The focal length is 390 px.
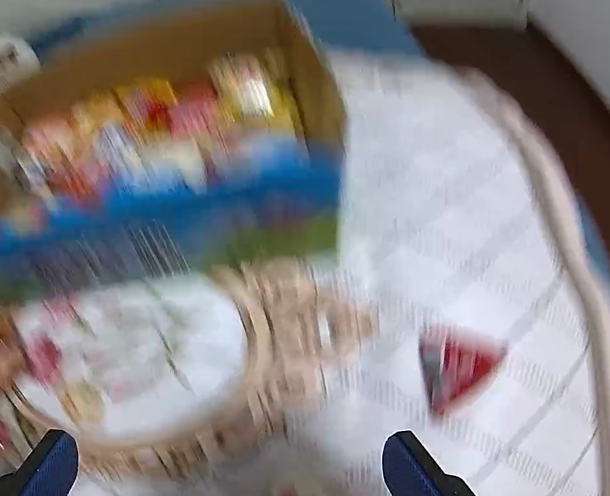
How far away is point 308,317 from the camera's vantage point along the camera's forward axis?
0.960 ft

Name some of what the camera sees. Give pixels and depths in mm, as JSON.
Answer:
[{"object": "red triangular packet", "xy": [459, 366], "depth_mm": 254}]

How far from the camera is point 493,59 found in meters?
1.639

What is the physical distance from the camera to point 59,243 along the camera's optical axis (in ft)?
0.724

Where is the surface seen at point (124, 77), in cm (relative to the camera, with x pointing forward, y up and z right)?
(38.7, 20.7, -19.3)

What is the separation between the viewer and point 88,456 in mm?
246

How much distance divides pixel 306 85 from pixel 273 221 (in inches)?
6.15

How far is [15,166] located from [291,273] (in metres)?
0.363

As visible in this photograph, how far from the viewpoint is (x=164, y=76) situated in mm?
399

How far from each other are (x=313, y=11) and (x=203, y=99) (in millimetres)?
925

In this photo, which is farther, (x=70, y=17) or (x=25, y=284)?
(x=70, y=17)

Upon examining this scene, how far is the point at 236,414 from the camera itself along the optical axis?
0.262 metres

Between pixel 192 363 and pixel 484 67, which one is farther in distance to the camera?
pixel 484 67

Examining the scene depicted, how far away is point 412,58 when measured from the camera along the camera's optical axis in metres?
0.923

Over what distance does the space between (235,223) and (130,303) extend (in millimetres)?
131

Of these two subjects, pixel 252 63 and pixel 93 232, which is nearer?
pixel 93 232

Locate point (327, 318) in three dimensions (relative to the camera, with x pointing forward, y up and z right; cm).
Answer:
(29.1, -5.3, 1.7)

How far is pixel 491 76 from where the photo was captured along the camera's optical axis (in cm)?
157.4
